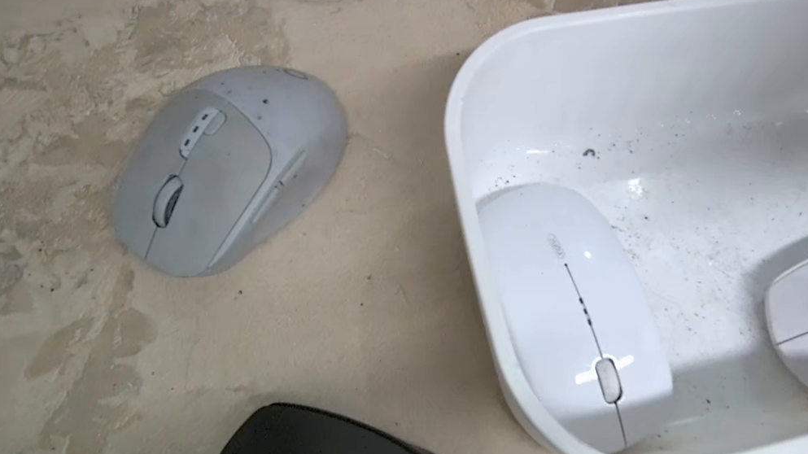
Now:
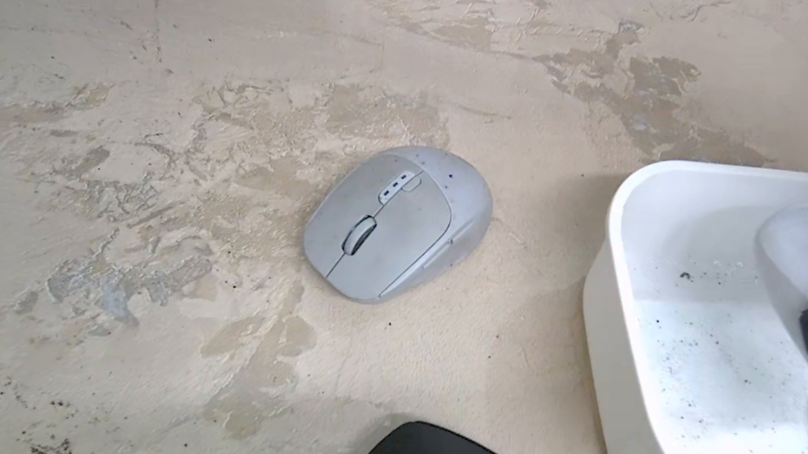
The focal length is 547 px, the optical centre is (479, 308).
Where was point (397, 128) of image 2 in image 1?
[223, 47]
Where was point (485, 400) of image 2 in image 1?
[361, 355]
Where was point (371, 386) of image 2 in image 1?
[226, 369]
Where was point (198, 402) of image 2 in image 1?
[30, 431]
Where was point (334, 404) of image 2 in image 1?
[185, 400]
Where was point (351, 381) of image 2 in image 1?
[202, 368]
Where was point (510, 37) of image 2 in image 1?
out of view
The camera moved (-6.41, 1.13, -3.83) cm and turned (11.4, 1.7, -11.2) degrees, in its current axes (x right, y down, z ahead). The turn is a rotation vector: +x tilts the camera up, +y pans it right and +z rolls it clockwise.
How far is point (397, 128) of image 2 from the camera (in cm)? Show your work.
Same point in image 1: (223, 47)
Lens distortion: small, but non-square pixels can throw off triangulation
Depth ≈ 31.9 cm
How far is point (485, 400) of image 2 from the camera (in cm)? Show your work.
Same point in image 1: (361, 355)
Lens distortion: small
With the camera's turn undone = (361, 355) rotated by (-11.4, -1.7, 11.2) degrees = (322, 441)
Parallax in x = 322 − 485 = -163 px
Pixels from centre = 322 − 479 = -157 px
Depth = (focal length × move right − pixels from centre × move ahead) / parallax = (547 × (-6.41) − (-157) × (-3.83)) / (-163) = (-3506.27 − 601.31) / (-163) = -4107.58 / (-163) = 25.2 cm
